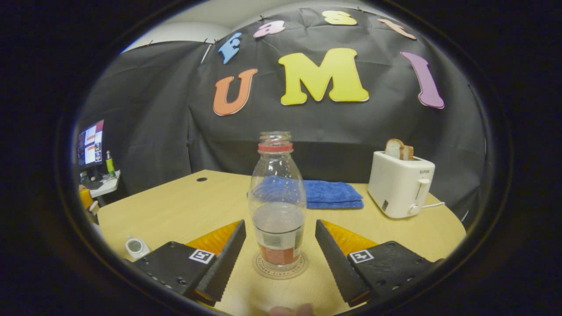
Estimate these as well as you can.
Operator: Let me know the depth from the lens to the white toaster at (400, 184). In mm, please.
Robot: 226
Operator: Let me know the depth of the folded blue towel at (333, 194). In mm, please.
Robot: 384
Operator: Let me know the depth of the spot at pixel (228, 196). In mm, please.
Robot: 446
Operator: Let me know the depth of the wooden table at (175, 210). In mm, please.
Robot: 318
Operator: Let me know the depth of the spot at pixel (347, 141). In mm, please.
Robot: 448
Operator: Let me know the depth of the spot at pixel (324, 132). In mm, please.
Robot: 477
